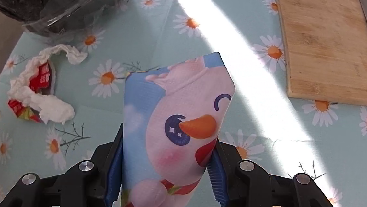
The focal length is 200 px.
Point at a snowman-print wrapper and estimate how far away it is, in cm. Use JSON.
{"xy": [174, 131], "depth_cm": 8.8}
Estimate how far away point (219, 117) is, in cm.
9.2
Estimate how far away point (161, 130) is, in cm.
8.9
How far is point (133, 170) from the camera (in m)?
0.088
